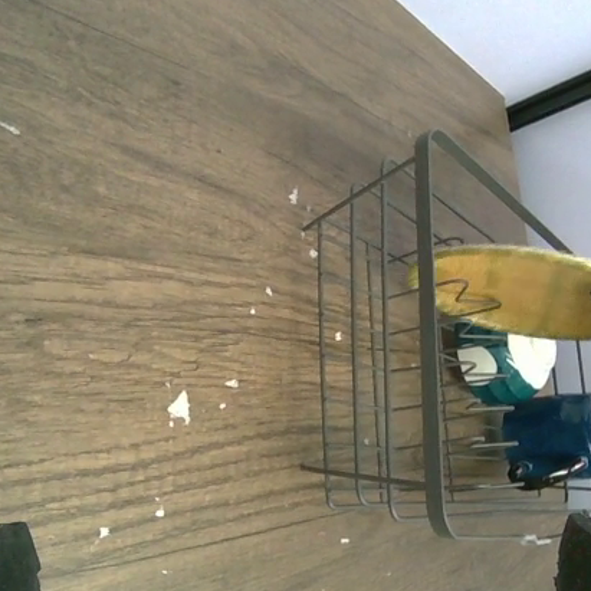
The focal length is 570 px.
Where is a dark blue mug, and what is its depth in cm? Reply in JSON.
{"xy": [564, 433], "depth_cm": 53.8}
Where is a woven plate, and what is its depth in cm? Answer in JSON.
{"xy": [541, 286], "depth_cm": 40.2}
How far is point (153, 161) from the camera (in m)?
0.34
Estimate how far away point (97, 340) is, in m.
0.29
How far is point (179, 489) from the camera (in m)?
0.31
